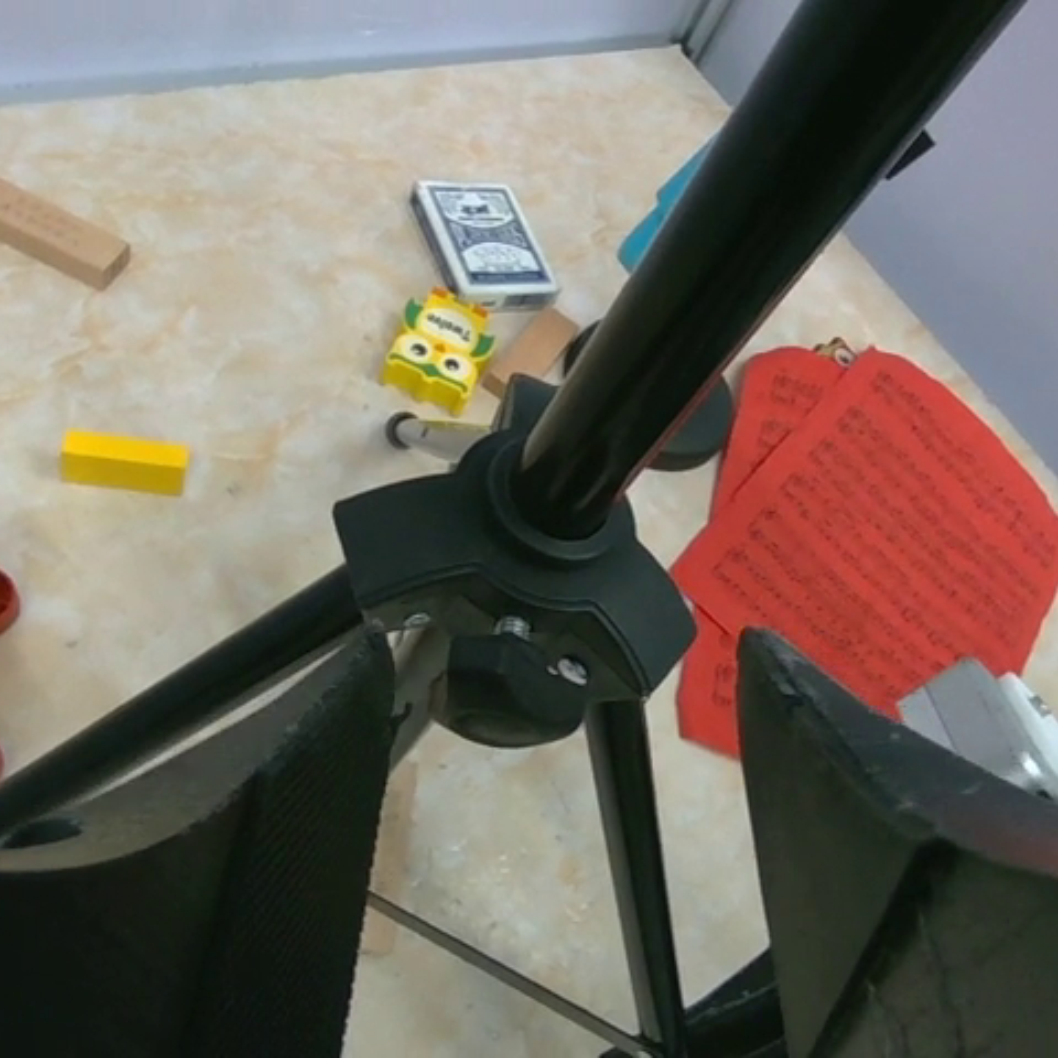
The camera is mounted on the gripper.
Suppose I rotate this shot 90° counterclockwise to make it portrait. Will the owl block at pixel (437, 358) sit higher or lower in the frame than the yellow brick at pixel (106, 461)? higher
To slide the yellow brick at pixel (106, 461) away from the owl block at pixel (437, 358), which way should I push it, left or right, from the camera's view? left
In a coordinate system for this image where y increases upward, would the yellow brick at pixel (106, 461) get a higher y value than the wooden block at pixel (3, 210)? no
